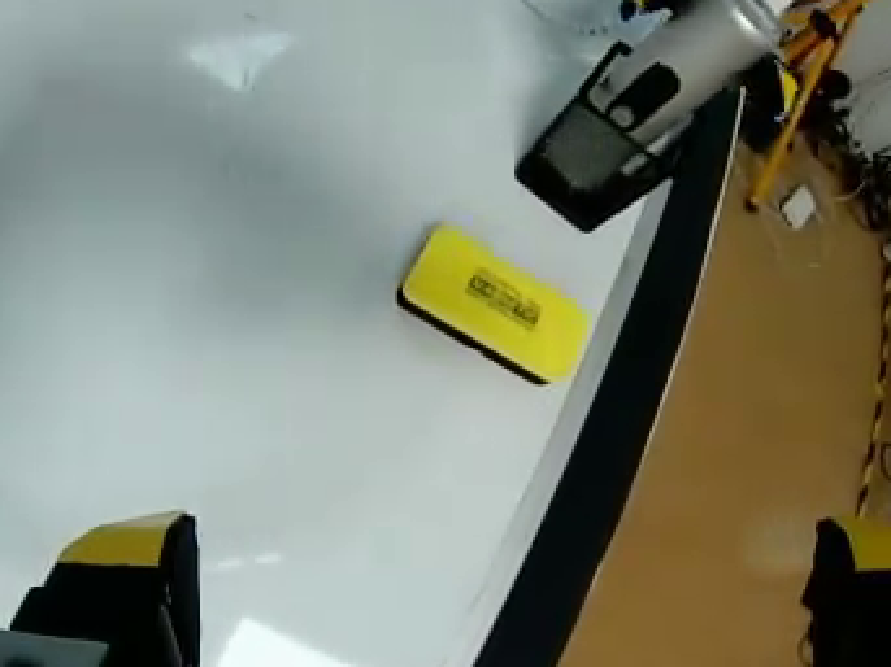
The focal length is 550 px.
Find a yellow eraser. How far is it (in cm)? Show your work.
Pixel: (461, 289)
Edge pixels: (415, 259), (578, 356)
Size in the image = √((578 − 415)² + (356 − 259)²) = 190 px
Real size ≈ 11.1 cm
Distance = focal length × real size ÷ size in the image = 550 × 11.1 ÷ 190 = 32.1 cm
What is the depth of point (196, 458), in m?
0.24
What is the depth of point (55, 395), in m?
0.22
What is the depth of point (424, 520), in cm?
28.2
